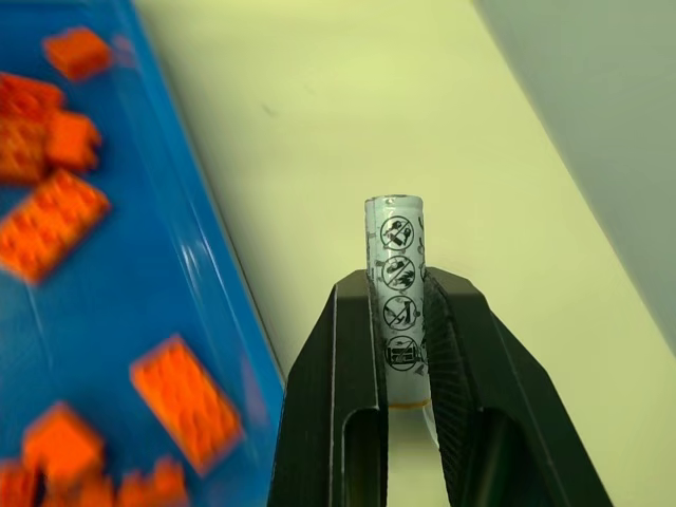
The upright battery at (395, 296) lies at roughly 3.5 inches from the camera.
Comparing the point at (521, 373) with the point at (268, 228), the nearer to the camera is the point at (521, 373).
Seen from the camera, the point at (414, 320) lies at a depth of 3.5 inches.
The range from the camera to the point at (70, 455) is 7.6 inches.
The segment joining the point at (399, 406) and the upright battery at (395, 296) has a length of 0.9 inches.
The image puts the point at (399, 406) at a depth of 3.4 inches.
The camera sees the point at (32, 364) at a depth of 8.3 inches.
